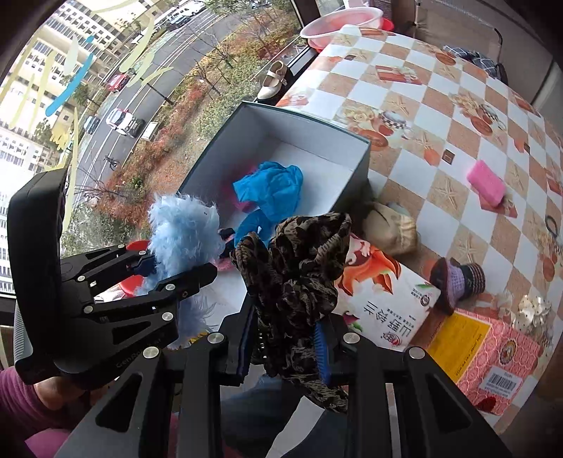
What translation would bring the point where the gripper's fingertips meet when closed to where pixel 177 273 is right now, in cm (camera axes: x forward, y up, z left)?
(1.5, 1.3, 7.9)

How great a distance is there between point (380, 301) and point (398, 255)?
71 millimetres

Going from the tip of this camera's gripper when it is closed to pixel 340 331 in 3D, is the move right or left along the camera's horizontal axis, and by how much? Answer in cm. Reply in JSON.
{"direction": "right", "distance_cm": 2.3}

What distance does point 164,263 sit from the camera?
0.488ft

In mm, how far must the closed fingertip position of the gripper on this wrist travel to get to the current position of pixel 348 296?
114

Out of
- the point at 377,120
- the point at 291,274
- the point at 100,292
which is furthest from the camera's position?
the point at 377,120

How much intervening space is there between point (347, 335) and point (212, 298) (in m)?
0.278

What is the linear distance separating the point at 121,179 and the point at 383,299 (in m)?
3.025

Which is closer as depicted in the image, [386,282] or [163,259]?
[163,259]

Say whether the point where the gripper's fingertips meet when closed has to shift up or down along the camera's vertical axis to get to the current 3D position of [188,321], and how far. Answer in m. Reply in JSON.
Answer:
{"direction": "down", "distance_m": 0.024}

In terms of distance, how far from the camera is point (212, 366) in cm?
6.2

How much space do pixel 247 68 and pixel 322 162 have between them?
7.509ft

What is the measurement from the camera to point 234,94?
1737 millimetres

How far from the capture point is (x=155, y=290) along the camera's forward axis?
0.422 ft

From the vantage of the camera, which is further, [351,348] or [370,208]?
[370,208]

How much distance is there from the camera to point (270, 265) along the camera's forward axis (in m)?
0.097

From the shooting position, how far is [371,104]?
0.311 meters

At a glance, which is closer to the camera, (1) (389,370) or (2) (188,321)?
(1) (389,370)

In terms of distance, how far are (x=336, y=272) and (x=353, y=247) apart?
0.138 metres

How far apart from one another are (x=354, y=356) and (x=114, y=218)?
9.475 ft

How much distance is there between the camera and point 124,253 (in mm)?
158

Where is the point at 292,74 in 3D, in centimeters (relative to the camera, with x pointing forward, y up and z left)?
(80.8, 79.0, -4.0)

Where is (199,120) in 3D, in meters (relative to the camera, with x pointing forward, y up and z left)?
(1.818, 1.204, 0.847)

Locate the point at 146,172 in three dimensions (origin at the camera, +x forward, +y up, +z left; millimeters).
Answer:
(1952, 746, 1505)

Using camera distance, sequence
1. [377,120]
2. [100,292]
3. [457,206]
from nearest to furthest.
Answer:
[100,292] < [457,206] < [377,120]

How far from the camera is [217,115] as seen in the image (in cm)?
174.4

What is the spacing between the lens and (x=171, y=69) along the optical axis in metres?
2.215
